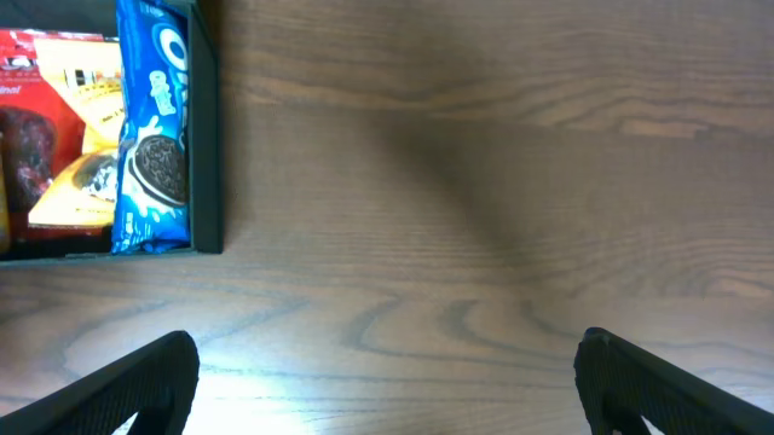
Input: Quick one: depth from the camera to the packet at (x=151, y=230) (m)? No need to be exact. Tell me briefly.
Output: The scene depth at the packet at (x=151, y=230) is 0.24m.
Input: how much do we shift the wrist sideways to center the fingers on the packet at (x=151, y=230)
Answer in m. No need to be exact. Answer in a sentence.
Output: The left-right offset of the packet at (x=151, y=230) with respect to the end effector is 0.14m to the left.
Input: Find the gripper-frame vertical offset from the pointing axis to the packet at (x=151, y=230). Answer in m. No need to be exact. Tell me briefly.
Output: Shift 0.04m down.
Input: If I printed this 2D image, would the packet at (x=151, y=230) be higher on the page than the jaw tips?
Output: Yes.
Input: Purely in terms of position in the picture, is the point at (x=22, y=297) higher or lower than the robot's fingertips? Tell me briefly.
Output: The point at (x=22, y=297) is higher in the picture.
